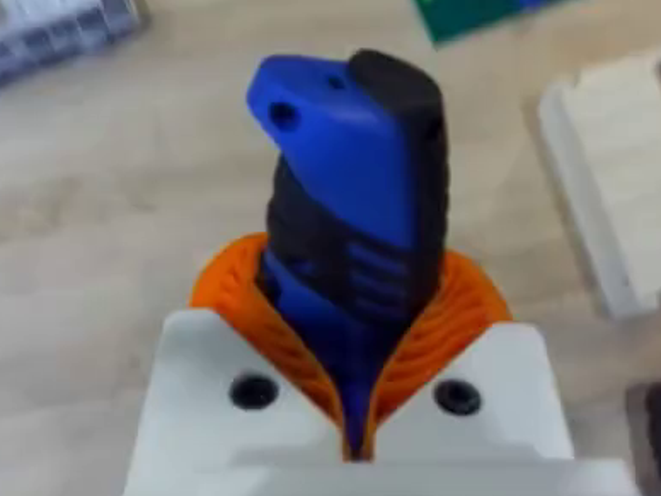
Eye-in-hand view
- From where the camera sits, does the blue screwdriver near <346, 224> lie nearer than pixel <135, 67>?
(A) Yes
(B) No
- (A) Yes
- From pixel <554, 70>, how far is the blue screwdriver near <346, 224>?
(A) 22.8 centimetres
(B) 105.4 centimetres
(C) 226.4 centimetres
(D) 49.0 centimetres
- (D) 49.0 centimetres
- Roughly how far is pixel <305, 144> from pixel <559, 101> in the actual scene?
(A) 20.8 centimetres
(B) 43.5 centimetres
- (B) 43.5 centimetres
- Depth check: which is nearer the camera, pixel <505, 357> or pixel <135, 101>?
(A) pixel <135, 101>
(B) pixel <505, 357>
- (B) pixel <505, 357>
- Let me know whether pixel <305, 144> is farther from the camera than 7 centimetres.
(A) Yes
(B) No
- (A) Yes
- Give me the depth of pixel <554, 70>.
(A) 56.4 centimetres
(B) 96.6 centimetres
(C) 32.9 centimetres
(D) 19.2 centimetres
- (A) 56.4 centimetres
